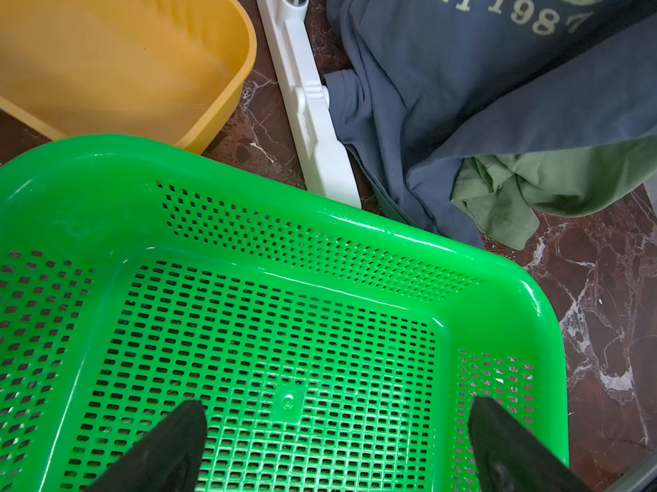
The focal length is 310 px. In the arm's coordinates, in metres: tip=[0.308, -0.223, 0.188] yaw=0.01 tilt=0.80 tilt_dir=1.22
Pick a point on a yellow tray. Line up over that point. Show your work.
Yellow tray: at (92, 52)
Spot straight below the gripper: (266, 362)
Gap right in the picture: about -0.158 m
Gap up in the picture: about 0.237 m
Picture right, in the arm's axes = (cos(yaw), sin(yaw)) = (cos(0.01), sin(0.01)) = (1.000, 0.010)
Picture up, in the arm's axes = (-sin(yaw), cos(yaw)) = (-0.010, 1.000)
Move = gap right * picture right + gap up * picture up = -0.158 * (1.000, 0.010) + 0.237 * (-0.010, 1.000) = (-0.160, 0.235) m
Target = tip + move = (0.308, -0.223) + (-0.160, 0.235) = (0.148, 0.012) m
Distance to move = sqrt((-0.160)^2 + 0.235^2) = 0.284 m
Lined up before the move (within 0.02 m)? 0.284 >= 0.02, so no
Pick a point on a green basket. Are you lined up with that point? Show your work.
Green basket: at (134, 279)
Spot straight below the gripper: (266, 362)
Gap right in the picture: about -0.102 m
Gap up in the picture: about 0.060 m
Picture right, in the arm's axes = (cos(yaw), sin(yaw)) = (cos(0.01), sin(0.01)) = (1.000, 0.010)
Picture up, in the arm's axes = (-sin(yaw), cos(yaw)) = (-0.010, 1.000)
Move = gap right * picture right + gap up * picture up = -0.102 * (1.000, 0.010) + 0.060 * (-0.010, 1.000) = (-0.103, 0.059) m
Target = tip + move = (0.308, -0.223) + (-0.103, 0.059) = (0.205, -0.164) m
Distance to move = sqrt((-0.103)^2 + 0.059^2) = 0.119 m
Lined up (within 0.02 m)? 0.119 >= 0.02, so no
